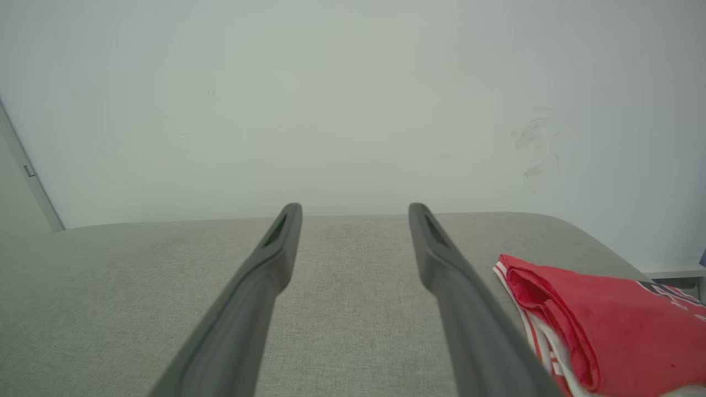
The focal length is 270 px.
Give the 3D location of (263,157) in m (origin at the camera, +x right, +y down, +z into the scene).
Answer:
(-0.226, -0.094, 0.694)

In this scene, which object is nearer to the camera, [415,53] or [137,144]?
[415,53]

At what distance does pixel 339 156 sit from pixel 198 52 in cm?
40.8

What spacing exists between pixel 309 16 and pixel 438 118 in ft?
1.169

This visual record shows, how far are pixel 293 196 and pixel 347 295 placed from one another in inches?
17.83

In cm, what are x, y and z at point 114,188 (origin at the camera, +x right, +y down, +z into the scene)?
(-71.1, -1.5, 78.7)

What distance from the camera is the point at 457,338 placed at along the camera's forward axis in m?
0.066

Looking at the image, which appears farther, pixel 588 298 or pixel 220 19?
pixel 220 19

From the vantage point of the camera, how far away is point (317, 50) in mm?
590

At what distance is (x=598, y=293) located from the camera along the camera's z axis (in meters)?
0.240

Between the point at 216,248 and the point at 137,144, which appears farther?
the point at 137,144

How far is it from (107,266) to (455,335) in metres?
0.528

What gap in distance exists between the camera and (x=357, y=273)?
1.127ft

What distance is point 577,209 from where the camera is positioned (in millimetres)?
656

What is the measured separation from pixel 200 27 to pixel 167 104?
20.7 centimetres

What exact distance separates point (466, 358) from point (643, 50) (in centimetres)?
81.0

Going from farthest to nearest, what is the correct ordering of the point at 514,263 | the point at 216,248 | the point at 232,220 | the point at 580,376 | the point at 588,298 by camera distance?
the point at 232,220
the point at 216,248
the point at 514,263
the point at 588,298
the point at 580,376

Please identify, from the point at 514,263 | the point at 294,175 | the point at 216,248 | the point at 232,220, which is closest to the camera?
the point at 514,263

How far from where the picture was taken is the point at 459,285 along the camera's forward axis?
0.072 meters

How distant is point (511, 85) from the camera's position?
57.4cm

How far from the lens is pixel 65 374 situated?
23.6 centimetres

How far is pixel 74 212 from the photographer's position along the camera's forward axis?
84.4cm

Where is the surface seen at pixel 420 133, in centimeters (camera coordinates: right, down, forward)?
(16.1, -14.1, 63.1)
